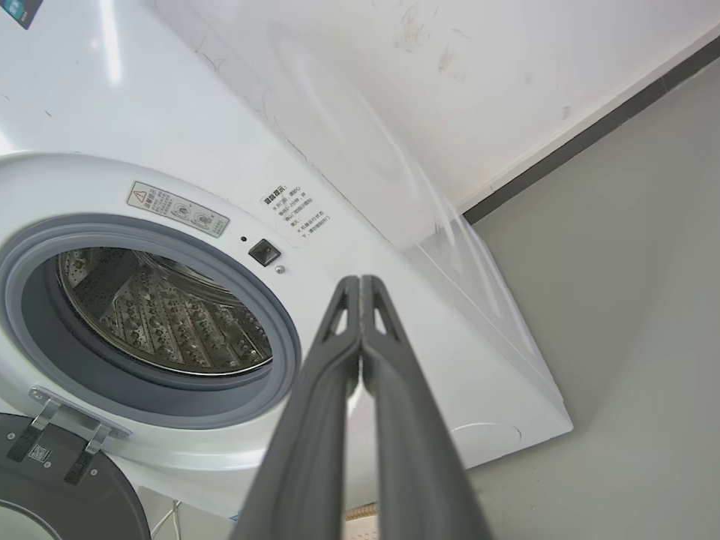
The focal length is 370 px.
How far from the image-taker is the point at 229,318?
2.757ft

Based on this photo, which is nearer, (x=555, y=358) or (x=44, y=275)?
(x=44, y=275)

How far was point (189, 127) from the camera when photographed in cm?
25.9

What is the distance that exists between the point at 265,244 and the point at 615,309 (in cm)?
55.8

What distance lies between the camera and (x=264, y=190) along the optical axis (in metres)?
0.29

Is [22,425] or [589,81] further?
[589,81]

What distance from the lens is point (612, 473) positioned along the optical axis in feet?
1.50

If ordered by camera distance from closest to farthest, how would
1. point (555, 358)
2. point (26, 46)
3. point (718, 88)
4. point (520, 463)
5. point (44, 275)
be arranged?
1. point (26, 46)
2. point (44, 275)
3. point (520, 463)
4. point (555, 358)
5. point (718, 88)

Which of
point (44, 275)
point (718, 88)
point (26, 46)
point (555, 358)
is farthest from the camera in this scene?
point (718, 88)

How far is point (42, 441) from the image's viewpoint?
0.47 metres

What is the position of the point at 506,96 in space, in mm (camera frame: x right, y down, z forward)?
(321, -382, 806)

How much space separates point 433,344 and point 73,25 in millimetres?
387

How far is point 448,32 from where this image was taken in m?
0.74

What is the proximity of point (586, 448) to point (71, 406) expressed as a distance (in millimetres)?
706

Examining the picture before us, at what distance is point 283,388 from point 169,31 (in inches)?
14.93

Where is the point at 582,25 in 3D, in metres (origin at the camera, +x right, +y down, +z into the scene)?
(0.445, -0.490, 0.722)

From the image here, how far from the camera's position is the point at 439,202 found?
701 millimetres

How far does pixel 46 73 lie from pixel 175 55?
94 millimetres

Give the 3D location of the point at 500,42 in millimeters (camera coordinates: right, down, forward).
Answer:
(287, -466, 745)

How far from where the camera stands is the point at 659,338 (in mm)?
515

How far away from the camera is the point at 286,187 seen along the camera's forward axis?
0.29 meters

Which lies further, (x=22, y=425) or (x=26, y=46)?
(x=22, y=425)

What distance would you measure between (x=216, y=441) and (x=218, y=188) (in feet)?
1.42
